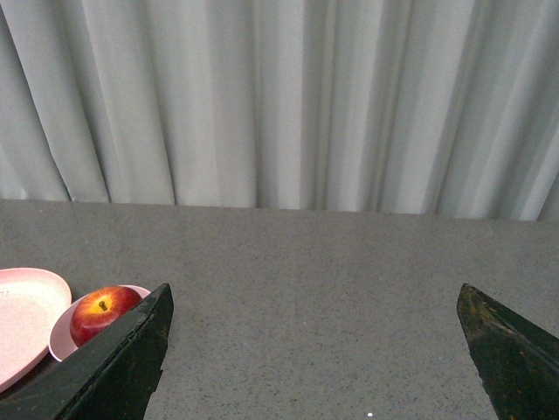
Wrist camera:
**As seen in the photo, which lies farther from the camera: pixel (x=374, y=172) or pixel (x=538, y=375)?
A. pixel (x=374, y=172)
B. pixel (x=538, y=375)**
A.

**How big is the depth gap between pixel (x=427, y=197) and pixel (x=478, y=29)?
A. 0.059 metres
B. 0.037 metres
C. 0.151 metres
D. 0.095 metres**
C.

**is pixel (x=514, y=157) more distant from the lens than pixel (x=23, y=332)
A. Yes
B. No**
A.

**Measure how far pixel (x=538, y=375) and pixel (x=478, y=29) are from each other.
A. 0.665 metres
B. 1.279 metres**
A.

**Straight-line distance, pixel (x=23, y=332) to pixel (x=427, y=197)?
A. 2.018 metres
B. 0.723 metres
C. 0.433 metres
D. 1.208 metres**
B.

**How far off is pixel (x=368, y=327) from whoever took this picture?
A. 0.223 metres
B. 0.460 metres
C. 0.052 metres
D. 0.108 metres**
B.

**What is the Euclidean distance between pixel (x=514, y=157) and pixel (x=368, y=327)?
A. 0.479 metres
B. 0.892 metres
C. 3.087 metres
D. 1.659 metres**
A.

